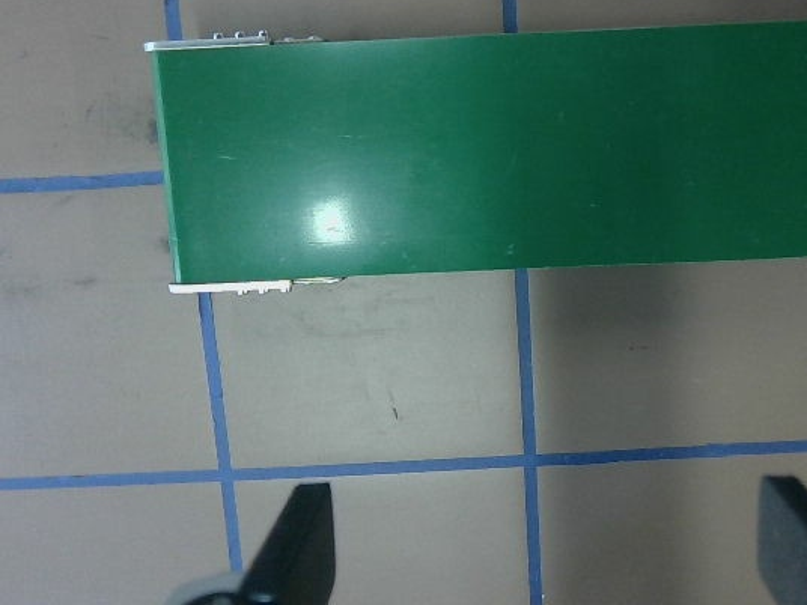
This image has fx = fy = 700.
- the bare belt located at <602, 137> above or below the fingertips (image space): above
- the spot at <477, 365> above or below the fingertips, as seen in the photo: above
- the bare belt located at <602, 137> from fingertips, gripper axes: right: 6.1 cm / up: 9.6 cm / forward: 29.2 cm
